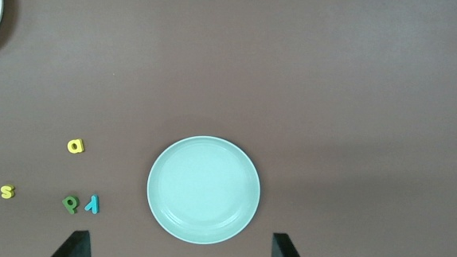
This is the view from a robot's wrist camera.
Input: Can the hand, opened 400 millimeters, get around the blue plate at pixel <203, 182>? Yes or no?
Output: Yes.
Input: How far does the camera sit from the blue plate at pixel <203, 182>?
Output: 558 millimeters.
